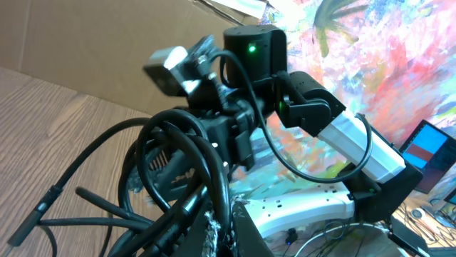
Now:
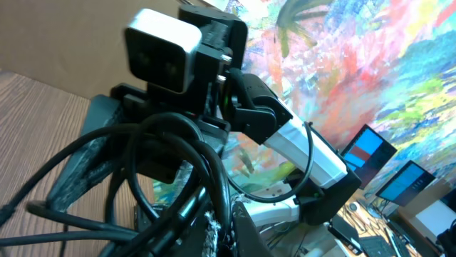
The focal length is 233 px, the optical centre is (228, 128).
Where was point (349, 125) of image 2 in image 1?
[403, 122]
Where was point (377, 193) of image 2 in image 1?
[446, 198]
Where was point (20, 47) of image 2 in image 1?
[90, 72]
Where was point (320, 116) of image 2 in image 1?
[368, 114]
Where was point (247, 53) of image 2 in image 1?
[287, 56]
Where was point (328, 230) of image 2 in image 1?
[389, 238]
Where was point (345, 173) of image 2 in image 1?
[403, 166]
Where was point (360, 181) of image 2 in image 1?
[421, 175]
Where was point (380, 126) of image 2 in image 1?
[442, 122]
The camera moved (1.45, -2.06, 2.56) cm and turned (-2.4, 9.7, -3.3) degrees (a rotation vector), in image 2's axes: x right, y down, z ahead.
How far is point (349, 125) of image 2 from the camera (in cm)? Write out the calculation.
Same point in image 1: (403, 122)
Lens distortion: small
Corrected for the turn = (403, 122) rotated by (2.4, -9.7, 3.3) degrees = (348, 121)
Shift in y = 121 - 125 = -4 px, too small to triangulate
Estimated depth: about 141.7 cm
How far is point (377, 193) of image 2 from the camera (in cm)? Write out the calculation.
Same point in image 1: (446, 198)
Lens distortion: small
Corrected for the turn = (446, 198) rotated by (2.4, -9.7, 3.3) degrees = (376, 189)
Shift in y = 189 - 193 = -4 px, too small to triangulate
Estimated depth: about 181.5 cm
